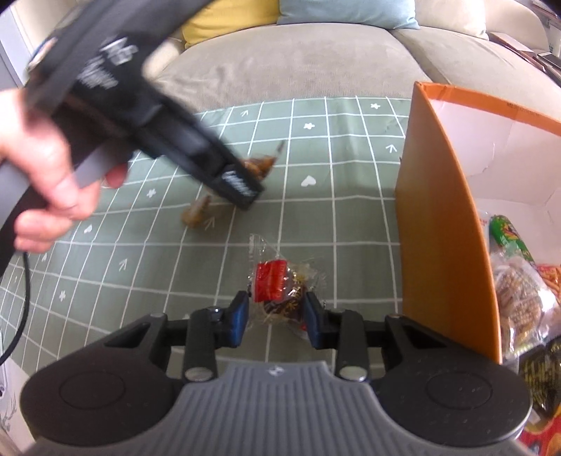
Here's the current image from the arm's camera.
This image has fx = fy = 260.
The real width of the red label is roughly 0.6 inches.
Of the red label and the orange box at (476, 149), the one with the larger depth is the orange box.
